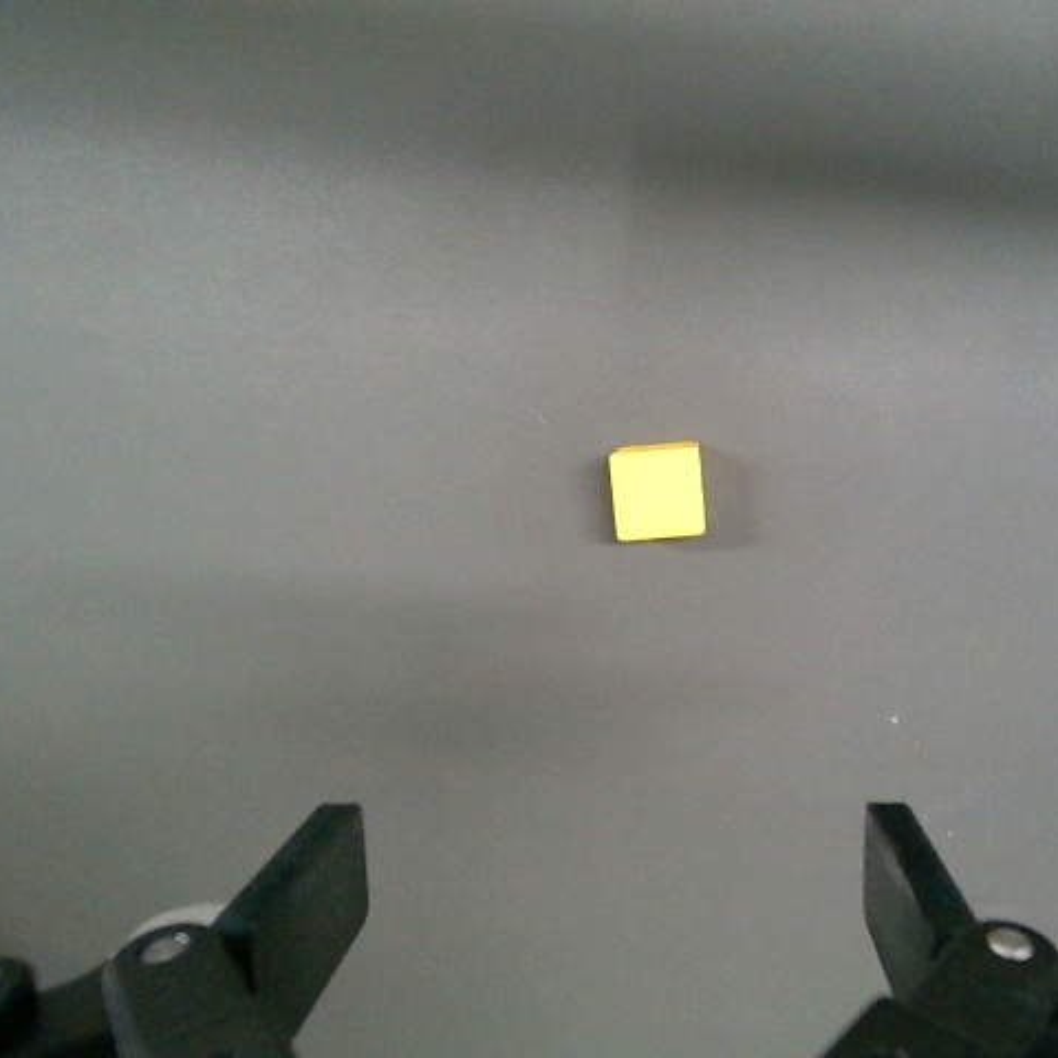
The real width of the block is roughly 1.9 inches.
